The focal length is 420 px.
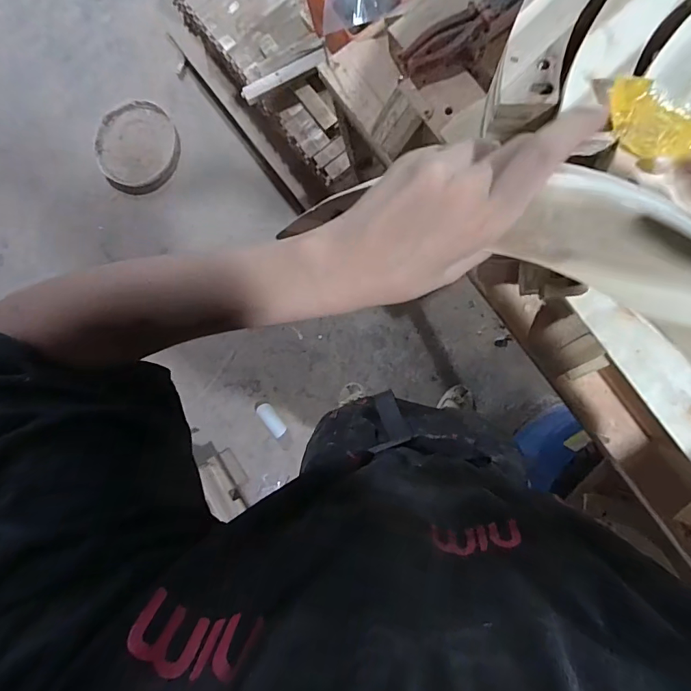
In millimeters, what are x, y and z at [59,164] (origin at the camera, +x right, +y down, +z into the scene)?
(-1073, -680, 1581)

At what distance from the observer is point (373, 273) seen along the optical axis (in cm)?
21.5

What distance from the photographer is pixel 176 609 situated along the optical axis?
19.0cm

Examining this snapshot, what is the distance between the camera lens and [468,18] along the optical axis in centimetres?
53.6

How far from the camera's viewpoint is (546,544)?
27.7 cm

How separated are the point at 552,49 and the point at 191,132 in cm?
154.5

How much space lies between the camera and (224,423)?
4.867 feet

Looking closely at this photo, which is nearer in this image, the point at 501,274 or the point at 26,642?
the point at 26,642

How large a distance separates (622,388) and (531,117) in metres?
0.36

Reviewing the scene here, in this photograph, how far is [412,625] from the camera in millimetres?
211

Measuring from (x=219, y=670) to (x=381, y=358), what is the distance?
4.060ft

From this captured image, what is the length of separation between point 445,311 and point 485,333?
14.6 cm

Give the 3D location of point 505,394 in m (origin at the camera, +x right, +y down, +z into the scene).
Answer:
(0.521, 0.160, 1.373)

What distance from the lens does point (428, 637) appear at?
0.675ft

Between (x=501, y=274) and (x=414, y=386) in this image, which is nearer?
(x=501, y=274)

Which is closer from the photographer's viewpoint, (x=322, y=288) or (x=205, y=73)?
(x=322, y=288)

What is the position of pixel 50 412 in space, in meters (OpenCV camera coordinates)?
(-0.153, 0.035, 0.218)

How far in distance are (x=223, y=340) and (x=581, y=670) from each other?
134.6cm

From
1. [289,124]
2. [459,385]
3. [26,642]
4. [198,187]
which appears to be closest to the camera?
[26,642]

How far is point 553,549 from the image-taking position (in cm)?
27.1

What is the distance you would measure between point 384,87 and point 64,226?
58.32 inches

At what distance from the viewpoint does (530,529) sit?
0.957 ft

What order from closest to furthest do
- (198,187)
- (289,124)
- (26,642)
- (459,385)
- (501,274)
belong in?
(26,642), (501,274), (289,124), (459,385), (198,187)
